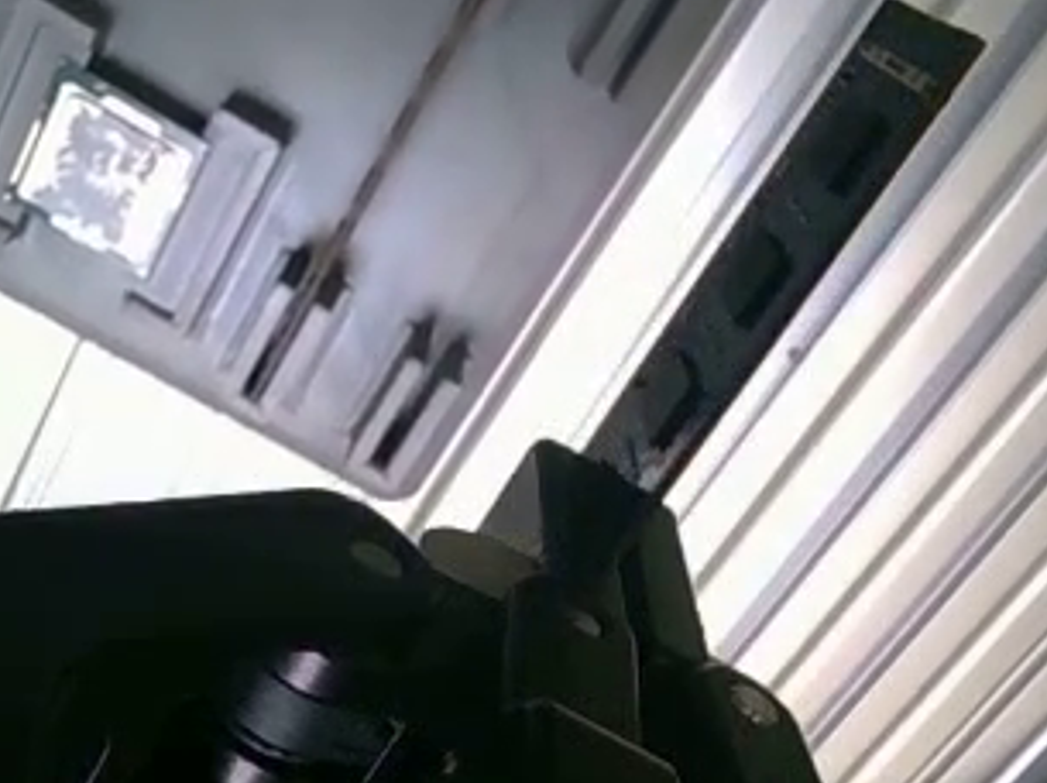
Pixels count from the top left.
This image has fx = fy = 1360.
the small square silver processor chip breadth: 1.4 in
the small square silver processor chip observed depth: 12.5 in
